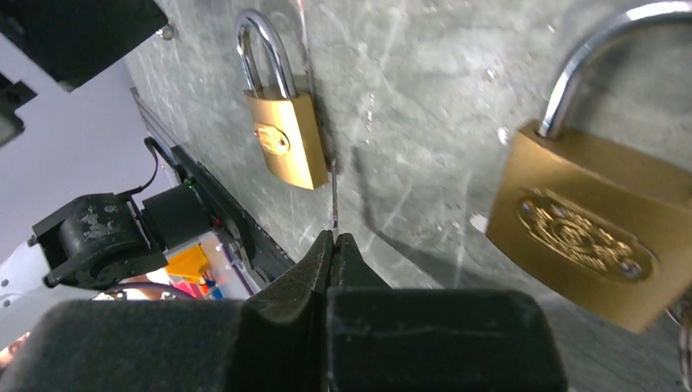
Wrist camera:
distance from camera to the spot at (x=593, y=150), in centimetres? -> In this image, the depth of the spot at (x=593, y=150) is roughly 6.6 cm.
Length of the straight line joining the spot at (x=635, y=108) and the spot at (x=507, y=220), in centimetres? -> The spot at (x=635, y=108) and the spot at (x=507, y=220) are 3.2 cm apart.
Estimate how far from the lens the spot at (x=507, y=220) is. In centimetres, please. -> The distance from the camera to the spot at (x=507, y=220) is 8.2 cm.
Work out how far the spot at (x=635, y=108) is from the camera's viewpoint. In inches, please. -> In this image, the depth of the spot at (x=635, y=108) is roughly 2.5 in.
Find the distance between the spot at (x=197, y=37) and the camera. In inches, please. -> The spot at (x=197, y=37) appears at a camera distance of 8.9 in.
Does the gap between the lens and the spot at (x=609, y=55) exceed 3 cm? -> yes
